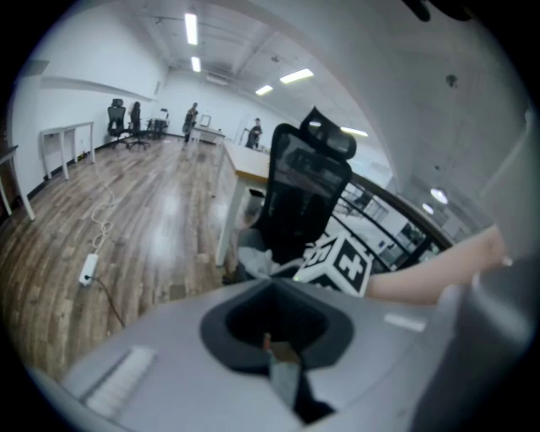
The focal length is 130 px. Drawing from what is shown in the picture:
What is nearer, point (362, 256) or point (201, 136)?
point (362, 256)

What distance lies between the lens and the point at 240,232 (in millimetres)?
396

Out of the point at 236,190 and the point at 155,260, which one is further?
the point at 155,260

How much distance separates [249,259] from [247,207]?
140.3 centimetres

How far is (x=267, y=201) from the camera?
1.766 ft

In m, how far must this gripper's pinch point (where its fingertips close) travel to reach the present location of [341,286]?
0.068

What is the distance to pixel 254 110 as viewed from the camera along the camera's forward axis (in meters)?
4.344

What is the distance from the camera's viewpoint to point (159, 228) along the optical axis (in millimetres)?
906

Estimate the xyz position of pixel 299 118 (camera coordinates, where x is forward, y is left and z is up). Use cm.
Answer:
(482.5, -134.0, 442.5)

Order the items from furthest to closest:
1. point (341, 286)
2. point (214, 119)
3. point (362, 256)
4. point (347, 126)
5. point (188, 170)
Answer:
point (214, 119) > point (347, 126) > point (188, 170) > point (362, 256) > point (341, 286)

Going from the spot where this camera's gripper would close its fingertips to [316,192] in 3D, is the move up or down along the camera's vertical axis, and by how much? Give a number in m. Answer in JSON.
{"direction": "up", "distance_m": 0.173}

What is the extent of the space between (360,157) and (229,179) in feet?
17.325

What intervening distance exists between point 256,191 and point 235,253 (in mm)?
940

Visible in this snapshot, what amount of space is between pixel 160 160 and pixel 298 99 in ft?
16.027

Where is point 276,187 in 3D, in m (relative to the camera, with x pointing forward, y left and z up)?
(0.535, -0.026, 0.122)

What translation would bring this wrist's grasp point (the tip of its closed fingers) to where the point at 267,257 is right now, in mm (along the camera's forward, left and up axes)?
(198, 14, -52)

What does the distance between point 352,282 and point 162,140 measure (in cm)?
544.4

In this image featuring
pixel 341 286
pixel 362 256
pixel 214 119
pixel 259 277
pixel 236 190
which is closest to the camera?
pixel 341 286

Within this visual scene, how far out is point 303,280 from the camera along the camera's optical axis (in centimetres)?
13.7

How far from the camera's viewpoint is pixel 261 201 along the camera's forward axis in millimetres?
1647

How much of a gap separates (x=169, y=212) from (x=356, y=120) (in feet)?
17.663

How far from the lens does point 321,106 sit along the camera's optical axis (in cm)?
346.7

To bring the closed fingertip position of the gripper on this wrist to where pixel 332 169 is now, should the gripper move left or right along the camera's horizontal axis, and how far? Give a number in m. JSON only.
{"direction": "right", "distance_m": 0.322}

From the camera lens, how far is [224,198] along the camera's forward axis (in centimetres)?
172.5

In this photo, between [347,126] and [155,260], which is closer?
[155,260]

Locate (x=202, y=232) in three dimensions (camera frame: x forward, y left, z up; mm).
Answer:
(1091, 636, -154)

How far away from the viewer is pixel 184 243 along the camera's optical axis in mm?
915
